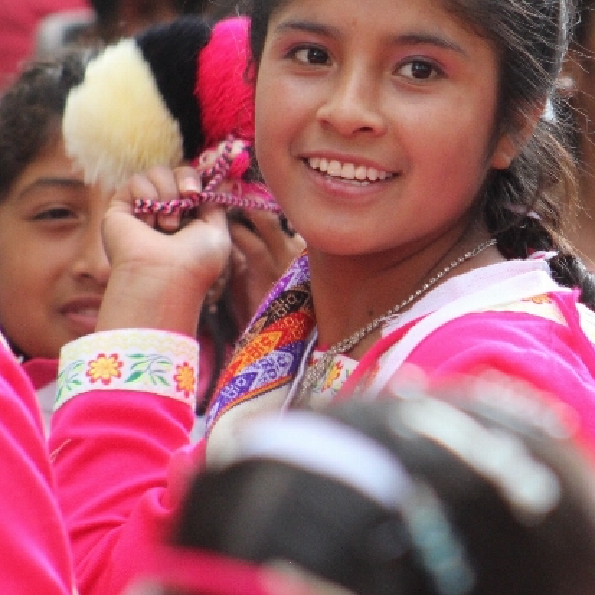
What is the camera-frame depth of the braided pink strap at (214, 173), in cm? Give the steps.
Edges: (133, 211), (280, 208)
Actual span across the view: about 19.1 cm
Apparent span = sqrt((280 - 133)^2 + (211 - 208)^2) = 147 px
Focal length: about 3400 px
Depth = focal length * actual span / apparent span = 3400 * 19.1 / 147 = 441.8 cm
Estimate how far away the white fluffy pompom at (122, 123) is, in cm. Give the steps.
Edges: (109, 45), (169, 166)
Actual span across the view: about 17.4 cm
Apparent span = sqrt((169 - 109)^2 + (166 - 45)^2) = 135 px
Depth = focal length * actual span / apparent span = 3400 * 17.4 / 135 = 438.2 cm
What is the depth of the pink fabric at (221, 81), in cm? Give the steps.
Edges: (221, 20), (227, 138)
Actual span across the view: about 15.2 cm
Apparent span = sqrt((227 - 221)^2 + (138 - 20)^2) = 118 px
Depth = focal length * actual span / apparent span = 3400 * 15.2 / 118 = 438.0 cm
